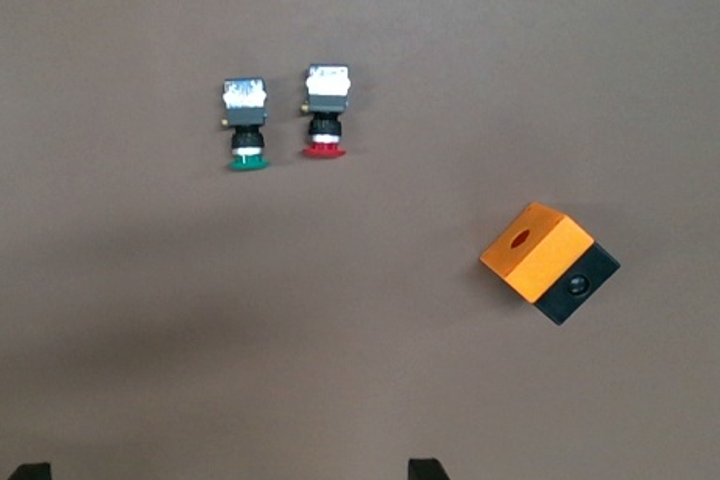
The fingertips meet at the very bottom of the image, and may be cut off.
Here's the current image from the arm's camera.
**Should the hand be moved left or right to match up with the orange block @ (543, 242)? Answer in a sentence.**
In the photo, the orange block @ (543, 242) is found to the right of the gripper.

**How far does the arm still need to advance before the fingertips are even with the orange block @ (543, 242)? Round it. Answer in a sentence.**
For the fingertips to be even with the orange block @ (543, 242), the arm must advance 13 in.

